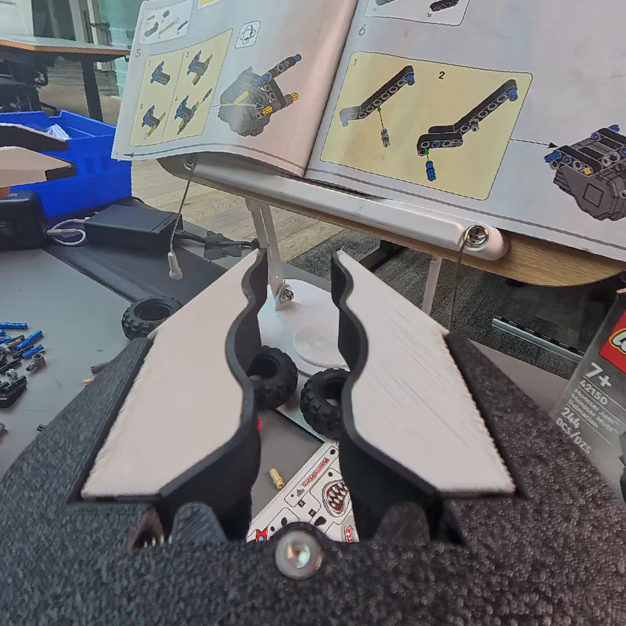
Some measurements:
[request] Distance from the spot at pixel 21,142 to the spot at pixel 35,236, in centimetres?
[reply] My estimate is 29.3 centimetres.
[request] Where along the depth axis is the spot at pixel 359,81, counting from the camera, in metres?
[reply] 0.227 metres or so.
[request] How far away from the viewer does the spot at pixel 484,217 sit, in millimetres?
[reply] Depth: 207 millimetres.
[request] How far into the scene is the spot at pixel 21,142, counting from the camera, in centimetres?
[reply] Around 22.5 centimetres.
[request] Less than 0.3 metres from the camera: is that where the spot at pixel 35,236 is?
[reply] no
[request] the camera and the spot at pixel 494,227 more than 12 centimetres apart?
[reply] yes
